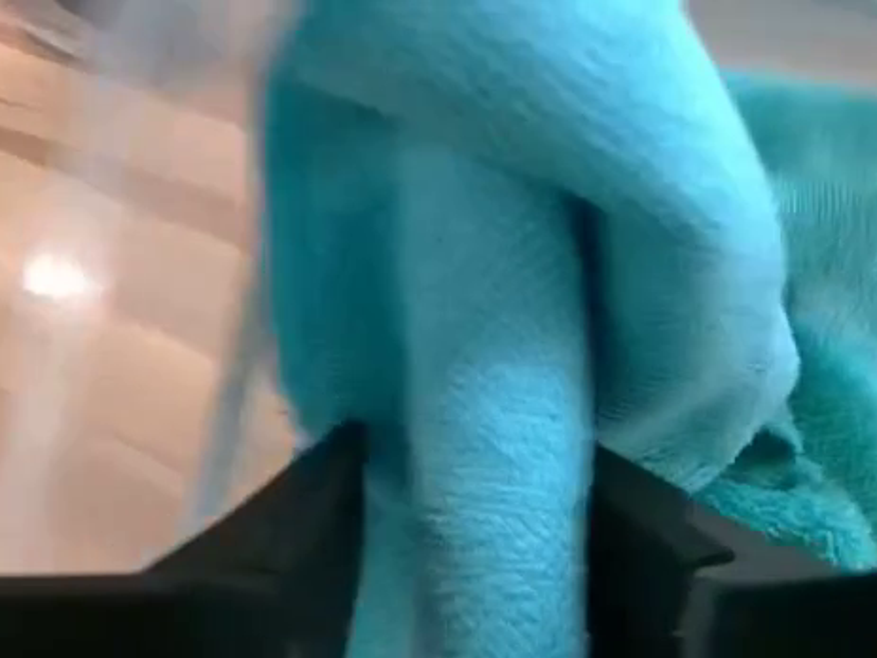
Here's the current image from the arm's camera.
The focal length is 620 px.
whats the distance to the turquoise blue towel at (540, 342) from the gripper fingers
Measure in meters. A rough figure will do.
0.04 meters.
